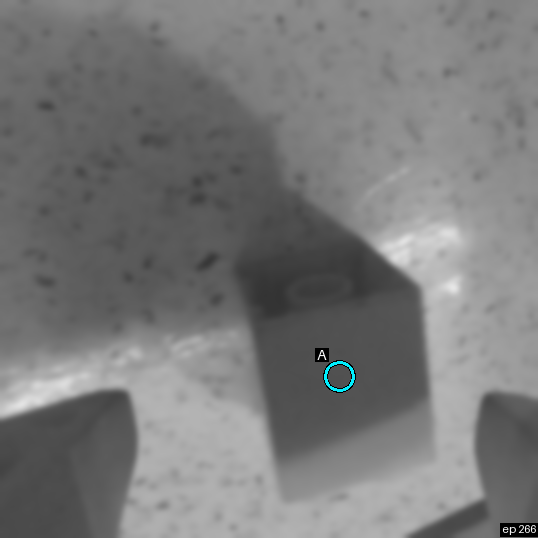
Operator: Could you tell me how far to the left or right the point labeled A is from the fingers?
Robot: 0.006 m right.
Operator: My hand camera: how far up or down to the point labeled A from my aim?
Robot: 0.003 m up.
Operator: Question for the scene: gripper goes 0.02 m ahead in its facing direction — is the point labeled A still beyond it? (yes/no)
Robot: No.
